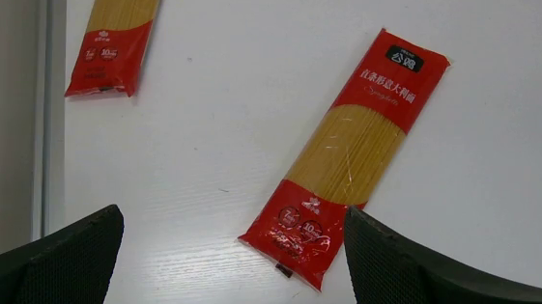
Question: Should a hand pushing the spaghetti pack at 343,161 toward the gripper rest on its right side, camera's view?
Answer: yes

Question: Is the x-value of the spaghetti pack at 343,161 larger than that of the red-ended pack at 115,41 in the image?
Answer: yes

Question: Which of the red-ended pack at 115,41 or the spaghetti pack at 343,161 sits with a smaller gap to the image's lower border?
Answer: the spaghetti pack

